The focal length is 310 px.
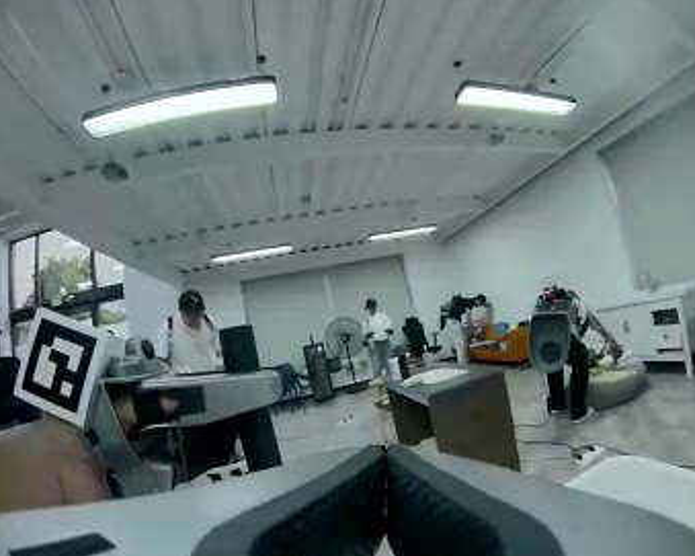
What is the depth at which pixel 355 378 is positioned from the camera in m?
5.50

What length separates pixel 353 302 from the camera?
5.10 meters

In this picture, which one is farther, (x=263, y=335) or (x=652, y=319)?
(x=263, y=335)

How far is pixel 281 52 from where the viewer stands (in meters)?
1.76

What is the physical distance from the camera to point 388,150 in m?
2.77

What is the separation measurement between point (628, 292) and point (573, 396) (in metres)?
1.82

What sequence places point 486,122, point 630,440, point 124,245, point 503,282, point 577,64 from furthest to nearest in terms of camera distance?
point 503,282, point 124,245, point 486,122, point 577,64, point 630,440

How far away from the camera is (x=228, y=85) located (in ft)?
5.21

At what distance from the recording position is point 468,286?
5668 mm

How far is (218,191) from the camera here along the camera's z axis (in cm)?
331.0

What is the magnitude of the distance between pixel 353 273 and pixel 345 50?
3.62 metres

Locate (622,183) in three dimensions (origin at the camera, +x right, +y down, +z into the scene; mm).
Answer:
(3079, -1149, 2678)

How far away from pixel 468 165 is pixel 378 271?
2257 mm

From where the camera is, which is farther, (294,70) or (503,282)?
(503,282)

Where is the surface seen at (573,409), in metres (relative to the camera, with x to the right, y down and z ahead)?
(1.788, 1.047, 1.962)

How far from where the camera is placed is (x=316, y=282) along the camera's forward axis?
16.719 feet

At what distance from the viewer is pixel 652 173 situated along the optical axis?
2.28m

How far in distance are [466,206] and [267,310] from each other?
3.60 metres

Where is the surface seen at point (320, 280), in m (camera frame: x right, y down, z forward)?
(-0.439, 0.031, 5.104)

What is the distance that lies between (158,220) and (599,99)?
16.844ft

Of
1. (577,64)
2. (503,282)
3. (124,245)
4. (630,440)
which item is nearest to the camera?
(630,440)

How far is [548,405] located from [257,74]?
348.1 cm

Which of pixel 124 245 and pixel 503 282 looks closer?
pixel 124 245
